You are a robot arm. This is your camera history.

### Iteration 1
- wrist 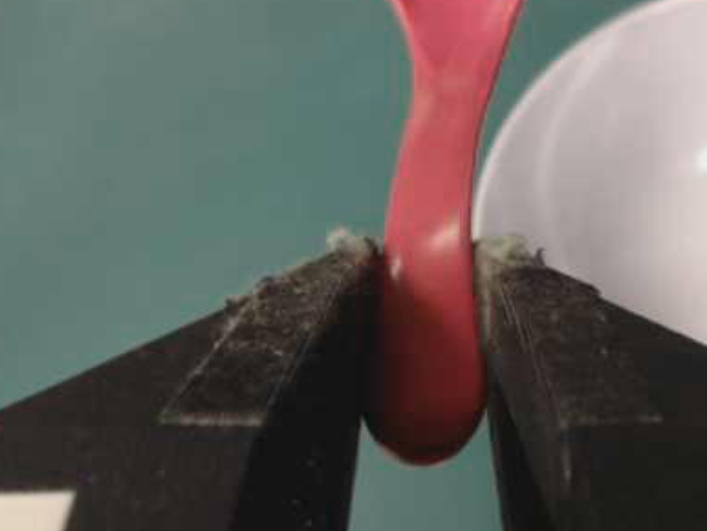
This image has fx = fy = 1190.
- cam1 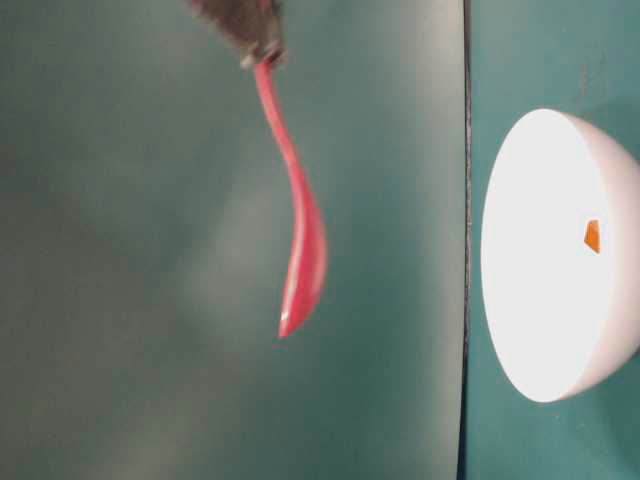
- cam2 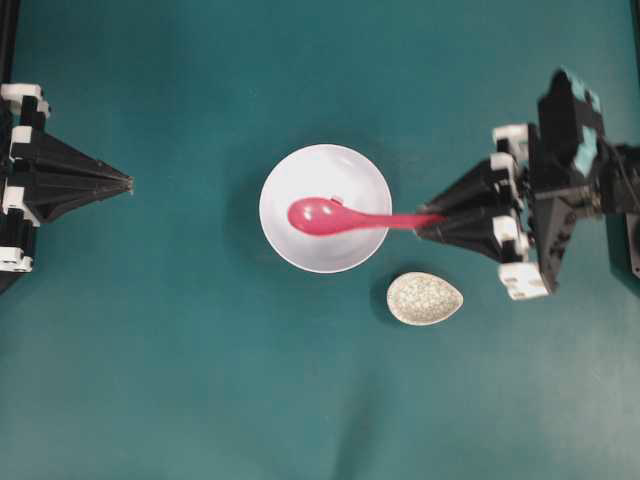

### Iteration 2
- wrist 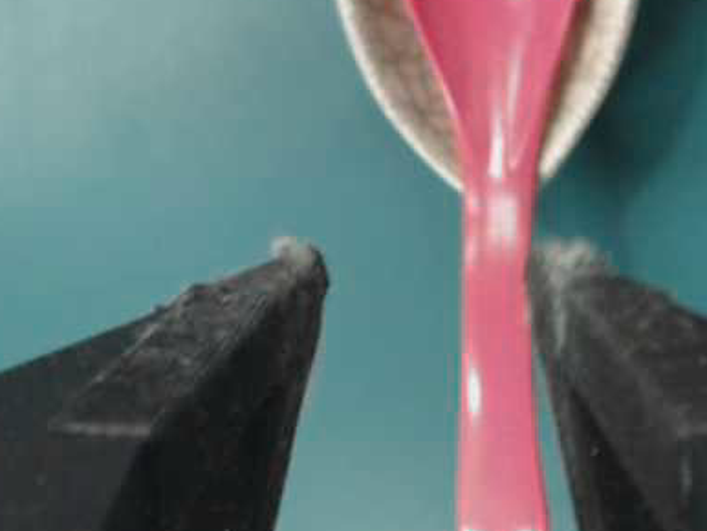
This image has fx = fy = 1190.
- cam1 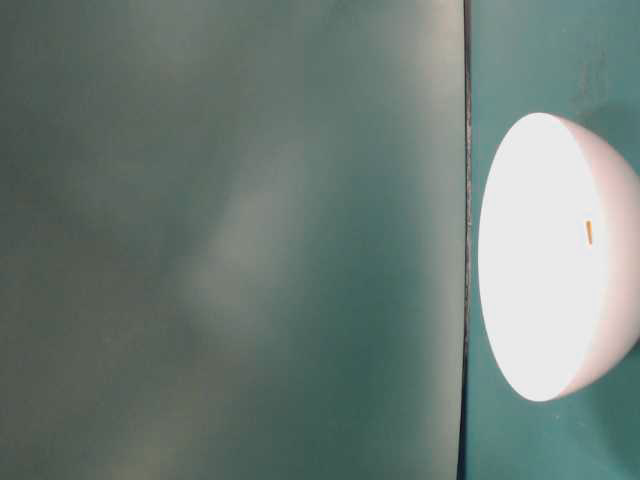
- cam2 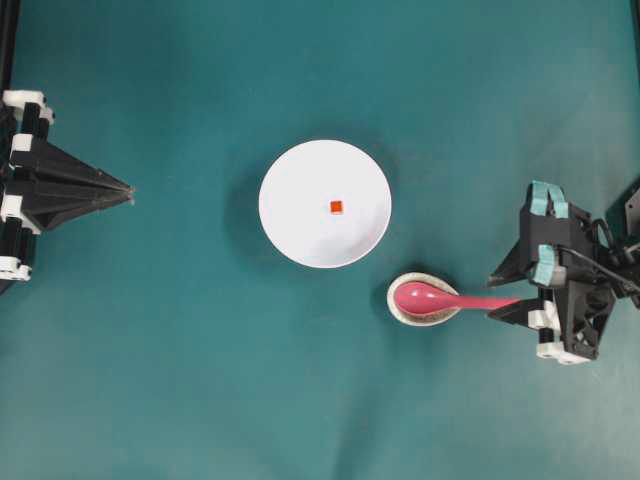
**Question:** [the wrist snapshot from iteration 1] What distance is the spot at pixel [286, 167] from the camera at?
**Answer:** approximately 47.3 cm

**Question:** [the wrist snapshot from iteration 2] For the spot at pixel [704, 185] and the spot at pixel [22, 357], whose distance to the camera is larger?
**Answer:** the spot at pixel [22, 357]

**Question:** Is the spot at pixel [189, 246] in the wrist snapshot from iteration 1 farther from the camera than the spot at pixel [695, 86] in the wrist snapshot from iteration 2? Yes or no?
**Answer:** yes

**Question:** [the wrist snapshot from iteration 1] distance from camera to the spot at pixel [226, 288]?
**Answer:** approximately 45.4 cm

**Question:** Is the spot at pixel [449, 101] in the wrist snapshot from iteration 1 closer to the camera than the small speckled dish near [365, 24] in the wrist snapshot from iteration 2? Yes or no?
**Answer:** yes

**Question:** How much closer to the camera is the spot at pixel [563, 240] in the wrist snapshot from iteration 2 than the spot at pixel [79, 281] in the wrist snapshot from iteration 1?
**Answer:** 22.7 cm

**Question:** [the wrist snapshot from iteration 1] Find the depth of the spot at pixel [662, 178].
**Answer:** approximately 37.5 cm

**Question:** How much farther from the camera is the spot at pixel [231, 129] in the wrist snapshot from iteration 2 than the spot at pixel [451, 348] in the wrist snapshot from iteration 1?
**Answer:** 12.1 cm

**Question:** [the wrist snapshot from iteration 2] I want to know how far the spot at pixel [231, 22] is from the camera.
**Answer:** approximately 27.8 cm

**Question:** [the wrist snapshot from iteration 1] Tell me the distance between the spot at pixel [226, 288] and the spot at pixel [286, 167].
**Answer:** approximately 5.5 cm

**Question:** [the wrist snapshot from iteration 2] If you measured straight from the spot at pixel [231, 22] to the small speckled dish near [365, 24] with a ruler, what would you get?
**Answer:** approximately 4.6 cm

